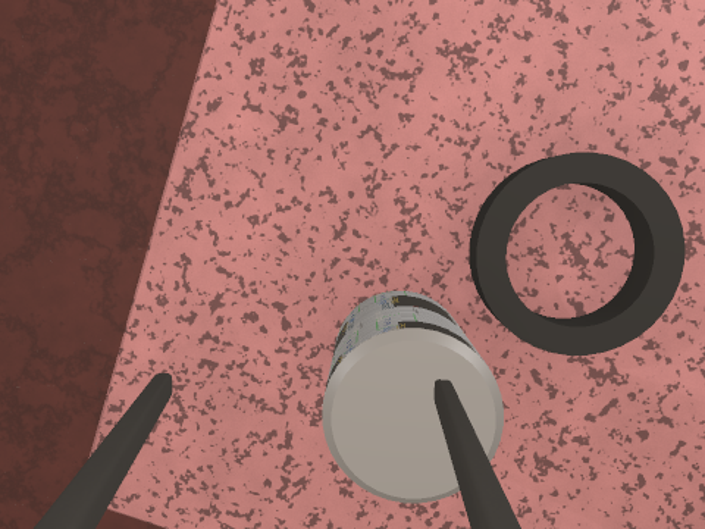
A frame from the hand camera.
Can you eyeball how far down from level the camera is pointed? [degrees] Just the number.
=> 84
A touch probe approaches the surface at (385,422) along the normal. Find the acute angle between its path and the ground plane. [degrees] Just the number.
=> 90
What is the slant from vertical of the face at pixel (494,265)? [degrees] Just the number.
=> 90
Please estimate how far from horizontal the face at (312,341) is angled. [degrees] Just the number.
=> 0
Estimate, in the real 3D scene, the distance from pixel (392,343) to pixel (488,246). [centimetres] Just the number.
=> 10.6
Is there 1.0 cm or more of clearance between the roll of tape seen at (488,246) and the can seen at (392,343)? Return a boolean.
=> true
